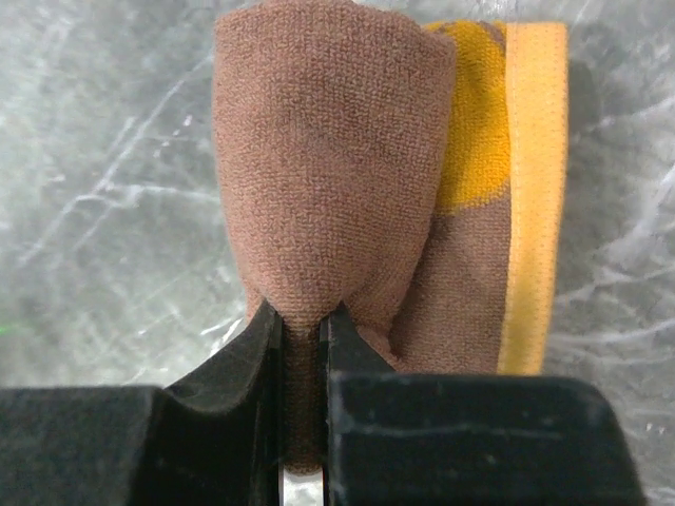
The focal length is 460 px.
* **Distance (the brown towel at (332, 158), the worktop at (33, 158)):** 33.2 centimetres.
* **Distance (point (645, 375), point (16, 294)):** 42.3 centimetres.
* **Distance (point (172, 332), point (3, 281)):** 23.3 centimetres.
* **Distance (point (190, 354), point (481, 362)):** 16.3 centimetres.
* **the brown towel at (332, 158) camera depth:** 12.1 centimetres.
